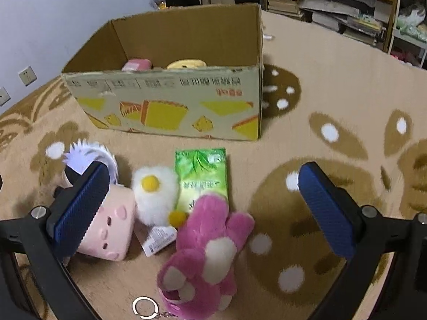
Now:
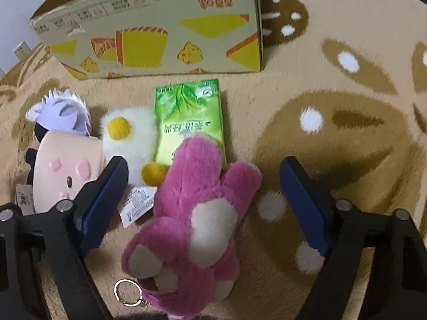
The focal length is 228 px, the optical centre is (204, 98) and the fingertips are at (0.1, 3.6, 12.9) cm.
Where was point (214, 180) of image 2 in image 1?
[222, 224]
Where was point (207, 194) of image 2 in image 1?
[216, 233]
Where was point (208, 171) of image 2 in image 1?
[218, 218]
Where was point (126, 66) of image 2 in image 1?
[147, 126]
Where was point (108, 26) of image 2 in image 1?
[138, 95]
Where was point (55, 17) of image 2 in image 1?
[90, 78]
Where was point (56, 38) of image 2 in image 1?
[87, 94]
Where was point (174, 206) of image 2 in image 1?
[194, 242]
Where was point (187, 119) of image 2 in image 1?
[201, 178]
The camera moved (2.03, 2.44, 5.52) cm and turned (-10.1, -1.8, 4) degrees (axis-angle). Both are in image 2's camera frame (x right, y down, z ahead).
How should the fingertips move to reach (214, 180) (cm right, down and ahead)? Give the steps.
Match in image 1: (222, 224)
Lens distortion: too large to triangulate
Estimated depth ≈ 12.4 cm
Right of the camera ≈ 0.6 cm
Down from the camera ≈ 4.7 cm
From the fingertips = (right, down, depth) − fingertips = (0.6, 4.7, 12.4) − (0.1, 3.6, 12.9) = (0.5, 1.1, -0.5) cm
Between the fingers? yes
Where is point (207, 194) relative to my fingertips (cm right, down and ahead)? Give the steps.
Match in image 1: (216, 233)
Lens distortion: too large to triangulate
Estimated depth ≈ 11.9 cm
Right of the camera ≈ 0.1 cm
Down from the camera ≈ 5.3 cm
From the fingertips = (right, down, depth) − fingertips = (0.1, 5.3, 11.9) − (0.1, 3.6, 12.9) = (0.0, 1.7, -1.0) cm
Between the fingers? maybe
